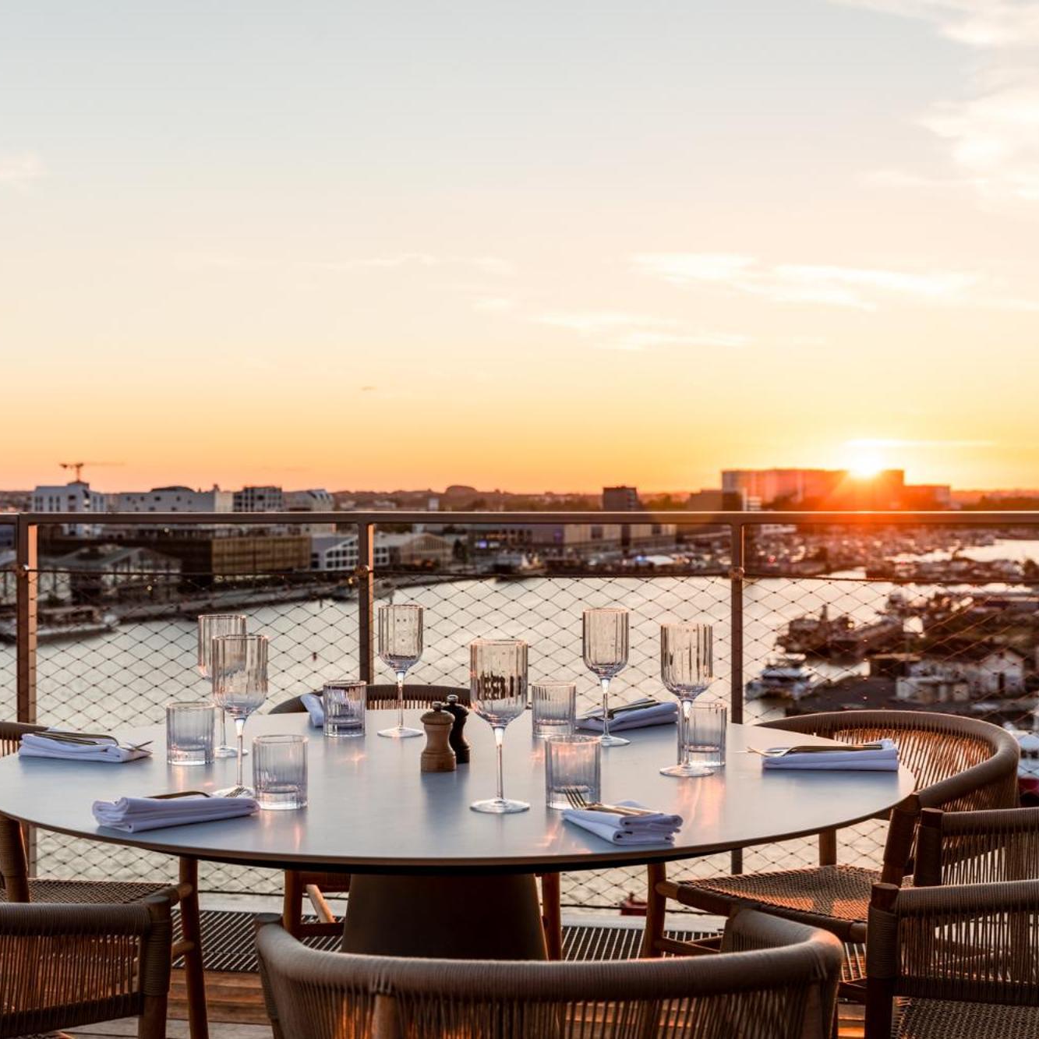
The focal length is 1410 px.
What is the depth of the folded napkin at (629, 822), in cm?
184.0
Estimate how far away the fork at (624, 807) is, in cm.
204.1
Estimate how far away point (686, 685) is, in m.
2.42
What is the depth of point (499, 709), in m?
2.27
